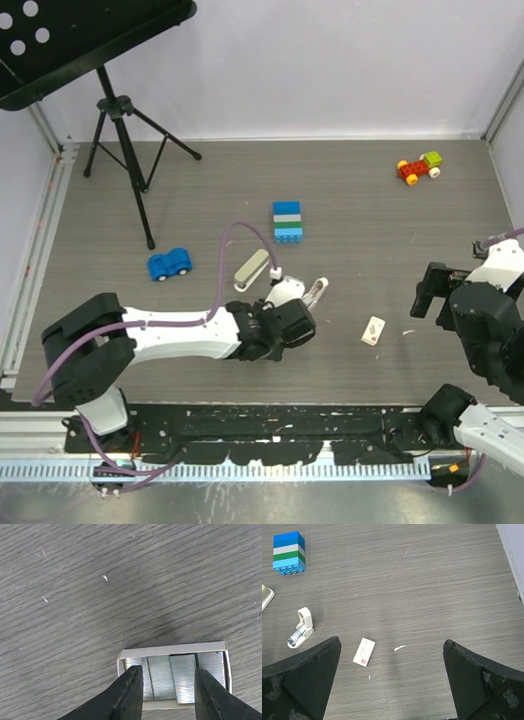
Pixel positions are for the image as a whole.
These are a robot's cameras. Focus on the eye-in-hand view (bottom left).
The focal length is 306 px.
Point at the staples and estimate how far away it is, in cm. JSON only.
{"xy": [182, 673], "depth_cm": 15.3}
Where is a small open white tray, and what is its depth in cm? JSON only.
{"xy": [173, 652], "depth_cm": 15.3}
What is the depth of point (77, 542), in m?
0.148
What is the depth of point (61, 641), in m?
0.165
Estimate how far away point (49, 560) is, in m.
0.151
